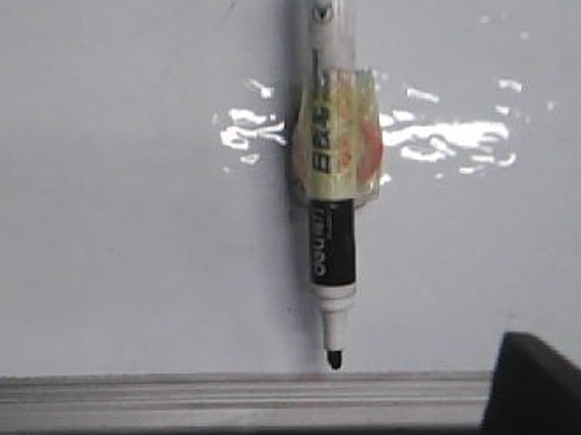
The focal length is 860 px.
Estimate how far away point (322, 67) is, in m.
0.261
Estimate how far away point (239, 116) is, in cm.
28.8
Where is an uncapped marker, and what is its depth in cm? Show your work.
Location: (329, 178)
Edges: (310, 155), (359, 154)
Span in pixels = sqrt((359 - 310)^2 + (155 - 154)^2) = 49 px
Real span ≈ 1.5 cm
Distance = focal length * real span / span in pixels = 860 * 1.5 / 49 = 26.3 cm
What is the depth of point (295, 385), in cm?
29.6
